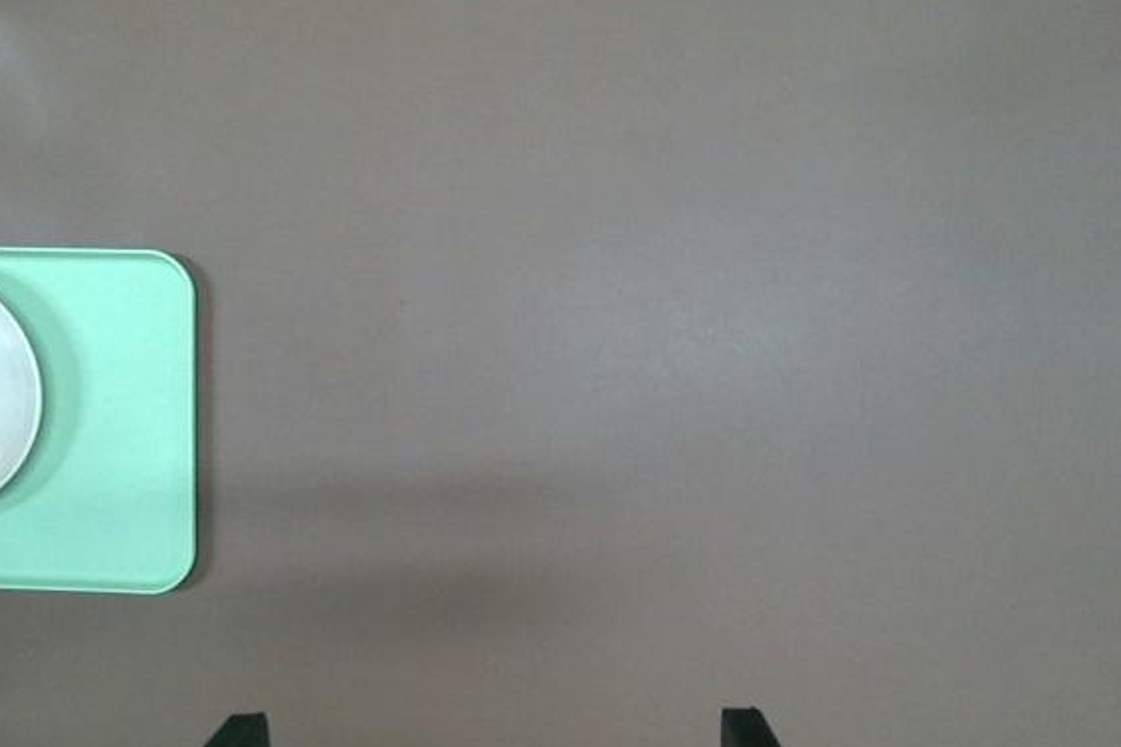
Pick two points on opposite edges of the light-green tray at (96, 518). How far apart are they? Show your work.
Physical size ≈ 26.6 cm
Opposite edges: (52, 250), (52, 589)
Size in pixels = 589 − 250 = 339 px
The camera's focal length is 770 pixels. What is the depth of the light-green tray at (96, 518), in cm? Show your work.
Depth = focal length × physical size ÷ size in pixels = 770 × 26.6 ÷ 339 = 60.4 cm
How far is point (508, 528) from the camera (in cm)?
59.1
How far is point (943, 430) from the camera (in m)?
0.57
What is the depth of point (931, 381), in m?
0.57
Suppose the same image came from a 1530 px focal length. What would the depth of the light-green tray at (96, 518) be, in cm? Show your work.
Depth = focal length × physical size ÷ size in pixels = 1530 × 26.6 ÷ 339 = 120.1 cm
